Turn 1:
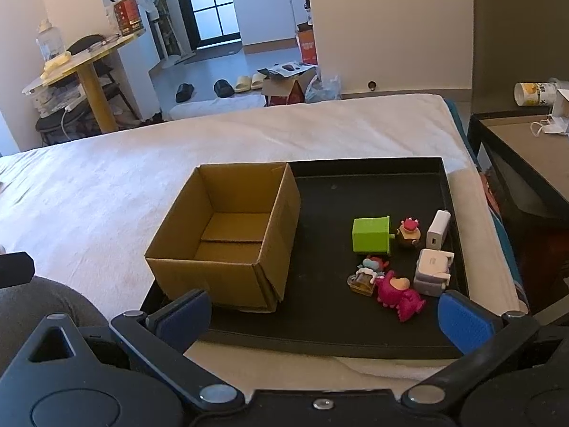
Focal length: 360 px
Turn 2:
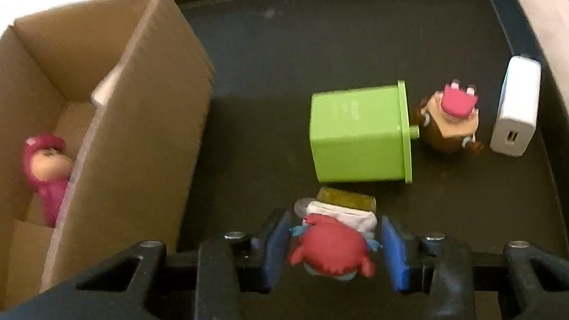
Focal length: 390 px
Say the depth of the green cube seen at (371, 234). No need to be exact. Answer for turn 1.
The depth is 0.44 metres.

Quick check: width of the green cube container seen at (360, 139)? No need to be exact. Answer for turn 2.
It measures about 0.05 metres.

